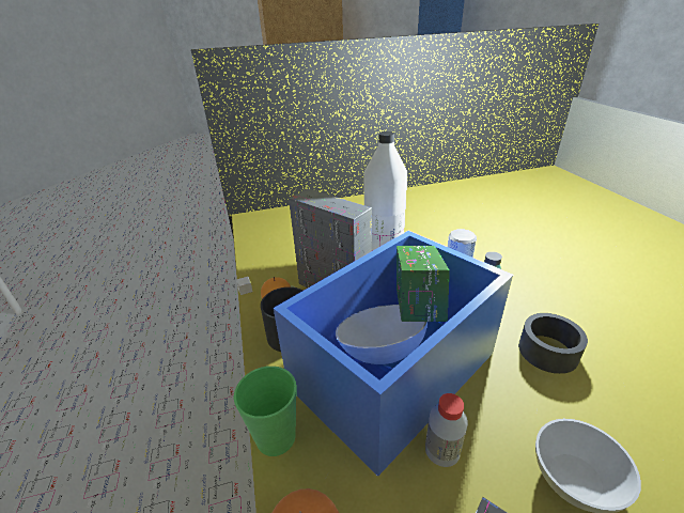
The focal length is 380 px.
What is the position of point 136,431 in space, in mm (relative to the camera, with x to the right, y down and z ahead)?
(-671, 570, 1245)

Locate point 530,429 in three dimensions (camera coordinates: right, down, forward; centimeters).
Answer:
(27.2, 24.9, 55.0)

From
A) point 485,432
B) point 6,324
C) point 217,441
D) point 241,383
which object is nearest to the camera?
point 241,383

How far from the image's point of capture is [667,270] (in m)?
0.848

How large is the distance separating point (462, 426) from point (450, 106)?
98.6cm

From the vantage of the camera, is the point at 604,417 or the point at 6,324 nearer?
the point at 604,417

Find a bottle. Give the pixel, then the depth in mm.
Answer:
[446,431], 471 mm

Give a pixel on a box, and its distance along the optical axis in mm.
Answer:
(327, 234), 719 mm

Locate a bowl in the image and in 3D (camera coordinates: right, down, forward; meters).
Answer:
(587,466), at (0.321, 0.275, 0.499)

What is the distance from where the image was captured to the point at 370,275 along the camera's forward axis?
2.124ft

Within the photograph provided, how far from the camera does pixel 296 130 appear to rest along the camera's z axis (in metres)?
1.084

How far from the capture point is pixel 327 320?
2.006 ft

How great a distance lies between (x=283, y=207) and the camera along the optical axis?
1.188m

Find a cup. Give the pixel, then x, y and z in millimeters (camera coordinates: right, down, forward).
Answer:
(266,400), at (-109, 208, 552)

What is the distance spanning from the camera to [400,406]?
463mm

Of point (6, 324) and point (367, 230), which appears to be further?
point (6, 324)

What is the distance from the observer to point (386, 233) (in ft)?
2.642

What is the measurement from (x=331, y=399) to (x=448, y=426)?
152mm

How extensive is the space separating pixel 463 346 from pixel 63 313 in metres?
1.894

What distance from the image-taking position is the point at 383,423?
1.462 ft

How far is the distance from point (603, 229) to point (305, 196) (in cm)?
80.8
